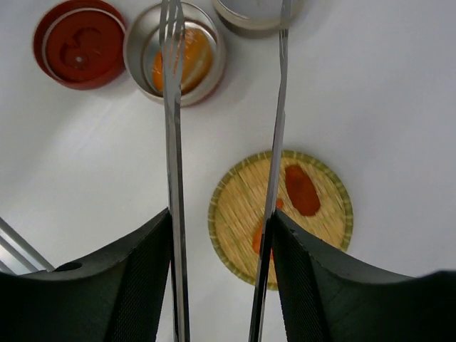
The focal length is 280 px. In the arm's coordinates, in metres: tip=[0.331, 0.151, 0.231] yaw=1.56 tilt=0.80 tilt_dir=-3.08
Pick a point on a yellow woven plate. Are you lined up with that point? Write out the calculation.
Yellow woven plate: pixel (236, 208)
Going straight down, the gripper lands at: (234, 178)
Gap right in the image ≈ 0.002 m
Gap up in the image ≈ -0.039 m
Image right, in the arm's axes = (cos(yaw), sin(yaw)) = (cos(1.56), sin(1.56)) = (0.011, 1.000)
Image up, in the arm's axes = (-sin(yaw), cos(yaw)) = (-1.000, 0.011)
Move = gap right · image right + gap up · image up = 0.002 · (0.011, 1.000) + (-0.039) · (-1.000, 0.011) = (0.039, 0.002) m
Goal = tip + move = (0.331, 0.151) + (0.039, 0.002) = (0.370, 0.153) m
Distance to move = √(0.039² + 0.002²) = 0.039 m
Lined up (within 0.02 m)? 0.039 ≥ 0.02, so no
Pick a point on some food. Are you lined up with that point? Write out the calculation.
Food: pixel (301, 190)
Going straight down, the gripper lands at: (234, 178)
Gap right in the image ≈ 0.081 m
Gap up in the image ≈ -0.013 m
Image right, in the arm's axes = (cos(yaw), sin(yaw)) = (cos(1.56), sin(1.56)) = (0.011, 1.000)
Image up, in the arm's axes = (-sin(yaw), cos(yaw)) = (-1.000, 0.011)
Move = gap right · image right + gap up · image up = 0.081 · (0.011, 1.000) + (-0.013) · (-1.000, 0.011) = (0.014, 0.081) m
Goal = tip + move = (0.331, 0.151) + (0.014, 0.081) = (0.345, 0.232) m
Distance to move = √(0.014² + 0.081²) = 0.082 m
Lined up (within 0.02 m)? 0.082 ≥ 0.02, so no
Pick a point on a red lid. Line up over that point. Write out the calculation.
Red lid: pixel (78, 40)
Going straight down, the gripper lands at: (234, 178)
Gap right in the image ≈ -0.201 m
Gap up in the image ≈ 0.173 m
Image right, in the arm's axes = (cos(yaw), sin(yaw)) = (cos(1.56), sin(1.56)) = (0.011, 1.000)
Image up, in the arm's axes = (-sin(yaw), cos(yaw)) = (-1.000, 0.011)
Move = gap right · image right + gap up · image up = -0.201 · (0.011, 1.000) + 0.173 · (-1.000, 0.011) = (-0.175, -0.199) m
Goal = tip + move = (0.331, 0.151) + (-0.175, -0.199) = (0.156, -0.048) m
Distance to move = √((-0.175)² + (-0.199)²) = 0.265 m
Lined up to begin with (within 0.02 m)? 0.265 ≥ 0.02, so no
